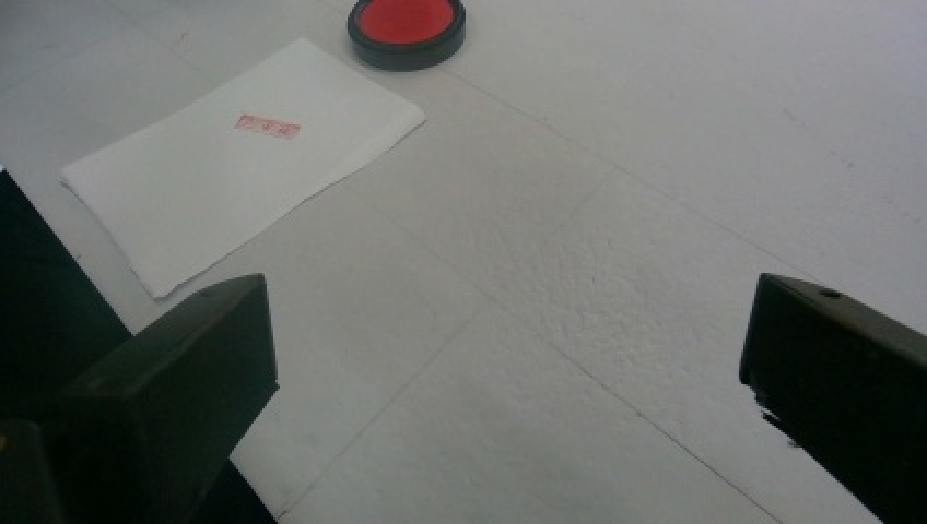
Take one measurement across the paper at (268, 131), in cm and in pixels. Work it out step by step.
Actual span ≈ 14.7 cm
Endpoints: (111, 233), (357, 74)
Apparent span = √((357 - 111)² + (233 - 74)²) = 293 px
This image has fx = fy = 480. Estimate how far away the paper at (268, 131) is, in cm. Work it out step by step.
Distance = focal length × actual span / apparent span = 480 × 14.7 / 293 = 24.1 cm
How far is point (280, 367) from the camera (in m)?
0.18
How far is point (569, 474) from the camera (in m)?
0.16
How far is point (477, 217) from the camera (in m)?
0.21
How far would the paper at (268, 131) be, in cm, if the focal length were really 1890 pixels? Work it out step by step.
Distance = focal length × actual span / apparent span = 1890 × 14.7 / 293 = 94.8 cm
